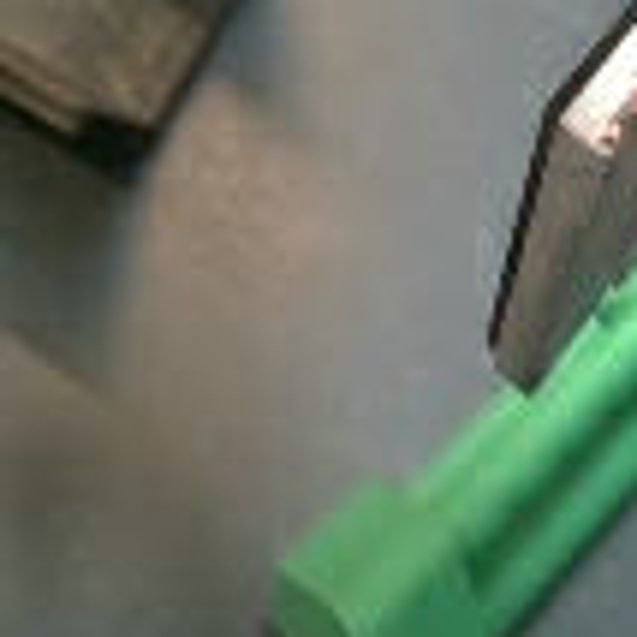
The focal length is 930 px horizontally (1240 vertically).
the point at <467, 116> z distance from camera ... 0.272 m.
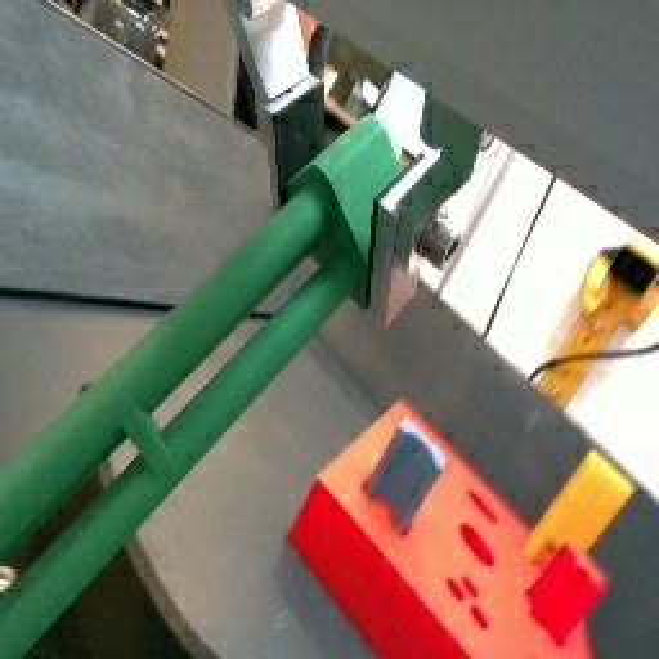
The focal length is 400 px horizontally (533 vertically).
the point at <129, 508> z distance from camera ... 0.100 m.
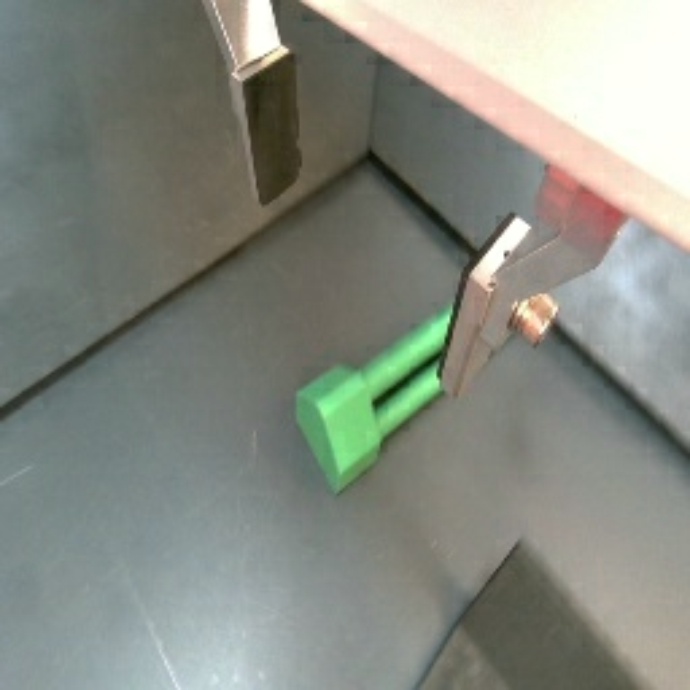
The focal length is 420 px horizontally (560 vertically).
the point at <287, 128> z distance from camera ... 0.141 m.
